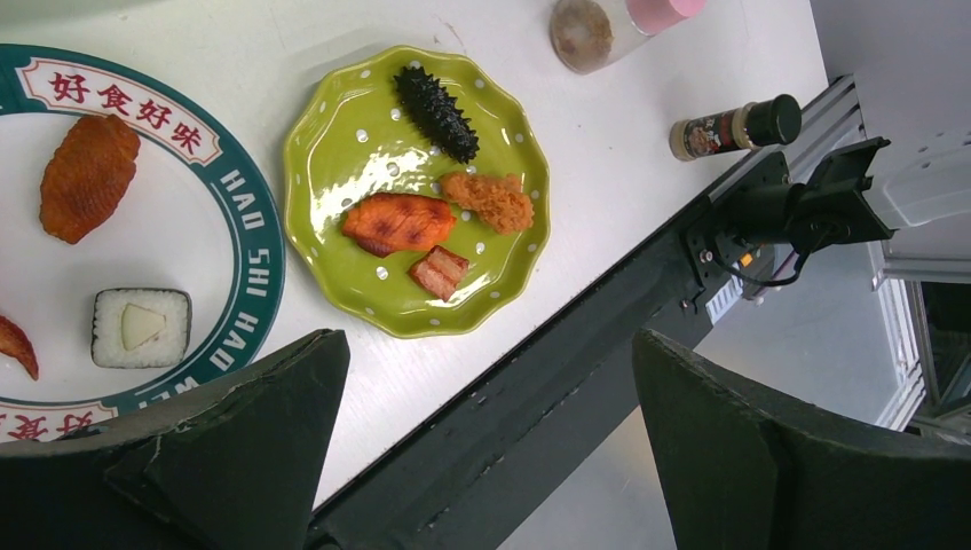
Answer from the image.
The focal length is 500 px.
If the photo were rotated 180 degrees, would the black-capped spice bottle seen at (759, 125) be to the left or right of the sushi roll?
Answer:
Left
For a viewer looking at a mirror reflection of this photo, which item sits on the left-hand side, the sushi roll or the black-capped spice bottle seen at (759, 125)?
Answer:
The black-capped spice bottle
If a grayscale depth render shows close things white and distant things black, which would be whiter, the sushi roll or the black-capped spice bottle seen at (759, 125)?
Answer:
The sushi roll
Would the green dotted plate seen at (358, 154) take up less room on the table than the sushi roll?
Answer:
No
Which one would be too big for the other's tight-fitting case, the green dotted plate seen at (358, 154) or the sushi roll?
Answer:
The green dotted plate
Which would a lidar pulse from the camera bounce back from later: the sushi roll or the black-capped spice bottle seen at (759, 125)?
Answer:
The black-capped spice bottle
